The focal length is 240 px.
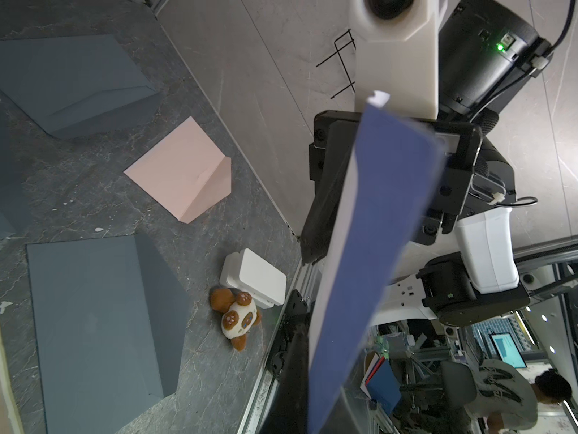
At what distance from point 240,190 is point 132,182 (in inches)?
9.96

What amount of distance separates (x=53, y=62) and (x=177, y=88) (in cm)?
21.8

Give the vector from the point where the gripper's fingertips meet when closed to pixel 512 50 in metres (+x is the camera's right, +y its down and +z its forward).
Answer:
(0.142, -0.152, 0.050)

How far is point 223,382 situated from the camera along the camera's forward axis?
435 millimetres

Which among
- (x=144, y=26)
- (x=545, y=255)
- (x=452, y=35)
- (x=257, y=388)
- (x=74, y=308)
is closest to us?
(x=452, y=35)

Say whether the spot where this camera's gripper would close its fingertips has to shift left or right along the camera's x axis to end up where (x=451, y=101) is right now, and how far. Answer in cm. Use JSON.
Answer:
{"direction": "right", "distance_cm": 11.4}

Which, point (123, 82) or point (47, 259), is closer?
point (47, 259)

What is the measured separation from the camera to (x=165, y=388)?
1.193 feet

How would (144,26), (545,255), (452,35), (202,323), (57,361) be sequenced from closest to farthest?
(452,35)
(57,361)
(202,323)
(144,26)
(545,255)

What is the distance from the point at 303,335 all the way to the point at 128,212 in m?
0.400

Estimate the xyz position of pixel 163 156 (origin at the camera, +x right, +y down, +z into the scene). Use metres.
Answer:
(-0.234, -0.109, 0.477)

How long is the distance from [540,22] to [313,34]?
45.8cm

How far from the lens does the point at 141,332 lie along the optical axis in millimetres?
362

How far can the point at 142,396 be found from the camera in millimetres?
341

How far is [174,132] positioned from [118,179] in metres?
0.162

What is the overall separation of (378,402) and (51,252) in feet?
3.127

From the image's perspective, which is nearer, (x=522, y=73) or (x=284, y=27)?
(x=522, y=73)

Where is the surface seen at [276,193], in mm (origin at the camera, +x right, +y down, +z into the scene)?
(-37, -76, 819)

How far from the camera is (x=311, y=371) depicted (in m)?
0.069

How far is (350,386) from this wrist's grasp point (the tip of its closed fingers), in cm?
81.1

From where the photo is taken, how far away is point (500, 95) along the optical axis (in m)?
0.168

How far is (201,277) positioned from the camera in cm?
46.3

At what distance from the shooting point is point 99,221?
0.363 meters

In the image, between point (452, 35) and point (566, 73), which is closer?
point (452, 35)

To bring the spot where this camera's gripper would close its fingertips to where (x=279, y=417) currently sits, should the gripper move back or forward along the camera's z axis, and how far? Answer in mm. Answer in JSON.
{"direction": "back", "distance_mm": 37}

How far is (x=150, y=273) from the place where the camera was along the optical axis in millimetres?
394

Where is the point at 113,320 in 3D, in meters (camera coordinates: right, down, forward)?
(-0.225, 0.125, 0.341)
